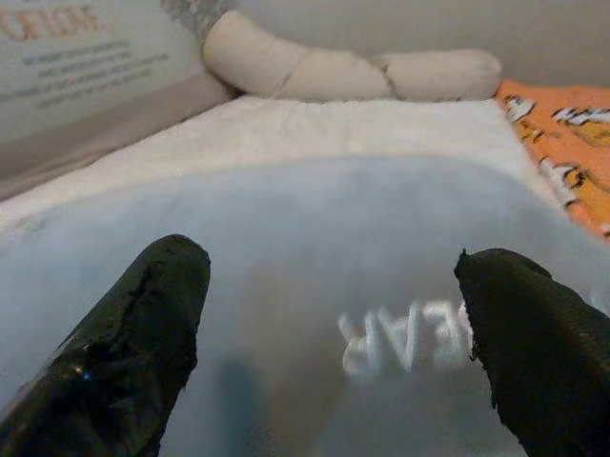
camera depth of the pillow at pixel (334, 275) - 14.4 cm
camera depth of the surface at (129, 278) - 7.5 cm
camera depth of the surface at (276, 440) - 12.4 cm
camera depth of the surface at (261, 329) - 13.2 cm
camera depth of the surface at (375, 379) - 13.0 cm
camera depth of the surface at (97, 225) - 16.5 cm
